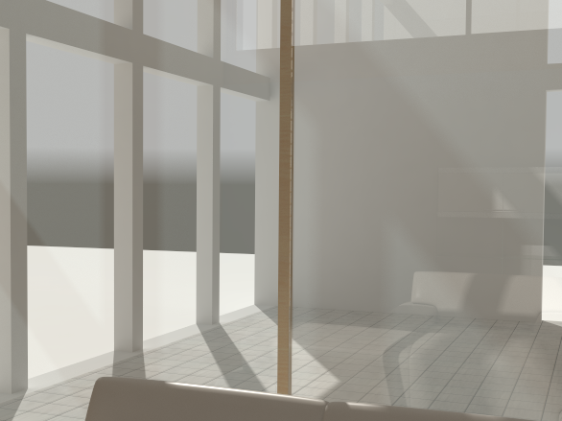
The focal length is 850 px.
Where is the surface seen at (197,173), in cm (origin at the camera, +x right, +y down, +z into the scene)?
(-38, -17, 381)

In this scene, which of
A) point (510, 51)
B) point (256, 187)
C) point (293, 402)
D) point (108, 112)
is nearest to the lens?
point (293, 402)

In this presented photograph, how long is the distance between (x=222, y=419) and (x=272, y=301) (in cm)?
92

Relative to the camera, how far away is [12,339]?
13.7 feet

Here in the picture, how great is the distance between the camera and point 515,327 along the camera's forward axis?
10.9 feet

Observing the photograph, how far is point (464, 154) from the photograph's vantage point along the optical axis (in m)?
3.38

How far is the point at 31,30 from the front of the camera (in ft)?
13.4

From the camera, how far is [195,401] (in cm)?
290

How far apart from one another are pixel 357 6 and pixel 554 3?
76 centimetres

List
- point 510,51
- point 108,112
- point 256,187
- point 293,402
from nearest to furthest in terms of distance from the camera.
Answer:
point 293,402, point 510,51, point 256,187, point 108,112

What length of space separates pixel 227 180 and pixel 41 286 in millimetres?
1122

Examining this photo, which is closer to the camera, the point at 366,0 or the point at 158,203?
the point at 366,0

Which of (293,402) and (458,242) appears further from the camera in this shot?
(458,242)

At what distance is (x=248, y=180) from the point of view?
3722mm

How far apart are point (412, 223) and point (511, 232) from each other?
0.38m

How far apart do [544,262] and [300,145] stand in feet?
3.53

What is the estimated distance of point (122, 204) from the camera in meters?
3.94

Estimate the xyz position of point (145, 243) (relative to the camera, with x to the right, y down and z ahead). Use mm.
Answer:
(-629, 151, 3904)

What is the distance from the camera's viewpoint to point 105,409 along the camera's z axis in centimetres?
299

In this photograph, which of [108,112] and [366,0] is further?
[108,112]

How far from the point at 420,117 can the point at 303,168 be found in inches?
20.7

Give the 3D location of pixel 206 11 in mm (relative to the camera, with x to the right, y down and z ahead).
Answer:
(-331, -884, 3775)

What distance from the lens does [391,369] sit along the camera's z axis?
3.50 m
